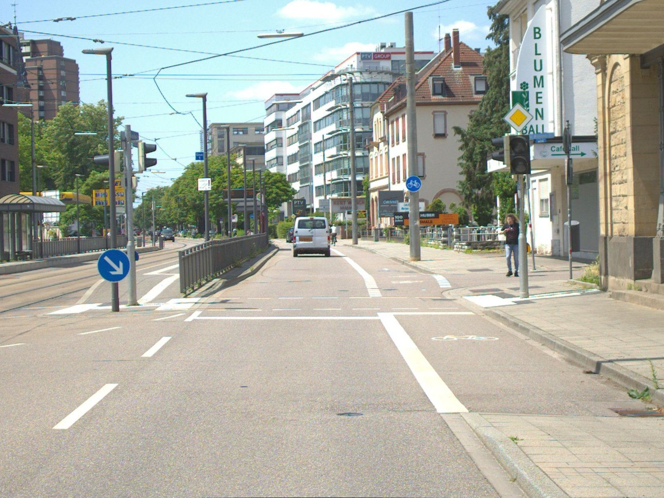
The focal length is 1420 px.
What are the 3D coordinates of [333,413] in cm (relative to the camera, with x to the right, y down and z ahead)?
(1, 137, 1189)

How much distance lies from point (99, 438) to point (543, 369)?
694 cm

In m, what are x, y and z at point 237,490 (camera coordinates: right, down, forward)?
(-0.55, 1.39, 8.26)

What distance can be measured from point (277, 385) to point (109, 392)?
1.70m

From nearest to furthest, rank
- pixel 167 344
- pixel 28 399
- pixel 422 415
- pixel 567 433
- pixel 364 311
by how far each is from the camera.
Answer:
pixel 567 433 < pixel 422 415 < pixel 28 399 < pixel 167 344 < pixel 364 311

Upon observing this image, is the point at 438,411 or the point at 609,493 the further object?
the point at 438,411

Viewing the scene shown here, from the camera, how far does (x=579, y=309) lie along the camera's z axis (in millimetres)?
24228

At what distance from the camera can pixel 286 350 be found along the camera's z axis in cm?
1799

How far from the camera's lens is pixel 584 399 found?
43.2ft

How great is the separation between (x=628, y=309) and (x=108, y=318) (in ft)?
29.2

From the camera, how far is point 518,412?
12041mm

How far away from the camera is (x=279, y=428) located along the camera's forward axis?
10860mm

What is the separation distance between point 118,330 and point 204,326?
4.66 ft

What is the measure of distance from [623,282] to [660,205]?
2.62 m

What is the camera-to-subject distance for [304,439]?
10310 mm

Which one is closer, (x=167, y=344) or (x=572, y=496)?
(x=572, y=496)

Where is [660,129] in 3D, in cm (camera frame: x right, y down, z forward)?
(560, -203, 2430)

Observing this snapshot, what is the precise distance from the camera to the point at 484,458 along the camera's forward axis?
31.5ft

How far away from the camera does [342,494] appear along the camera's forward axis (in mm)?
8191

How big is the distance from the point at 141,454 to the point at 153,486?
4.40ft

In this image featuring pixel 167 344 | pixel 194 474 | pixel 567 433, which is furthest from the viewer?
pixel 167 344

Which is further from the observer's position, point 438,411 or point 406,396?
point 406,396

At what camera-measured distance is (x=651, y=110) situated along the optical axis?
2429cm
